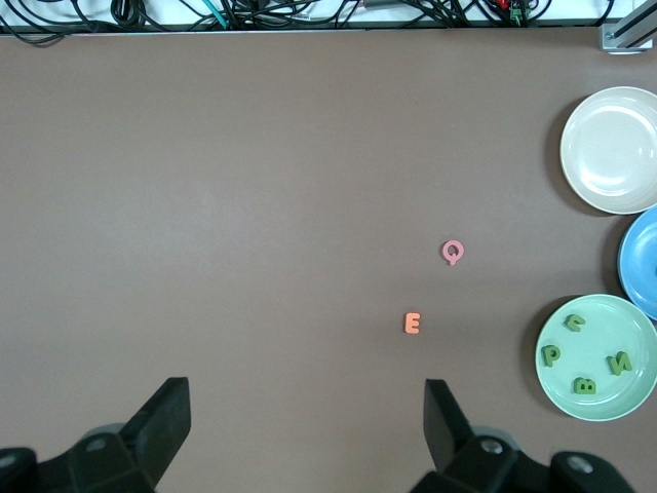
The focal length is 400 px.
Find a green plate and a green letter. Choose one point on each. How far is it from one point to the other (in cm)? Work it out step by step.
Green plate: at (596, 358), depth ≈ 63.6 cm
Green letter: at (550, 351), depth ≈ 62.8 cm
Difference in the image plane ≈ 8.1 cm
Depth difference = 63.6 − 62.8 = 0.8 cm
Total distance = √(difference in the image plane² + depth difference²) = √(8.1² + 0.8²) = 8.1 cm
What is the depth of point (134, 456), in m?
0.108
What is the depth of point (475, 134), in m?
0.637
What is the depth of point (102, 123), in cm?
62.5
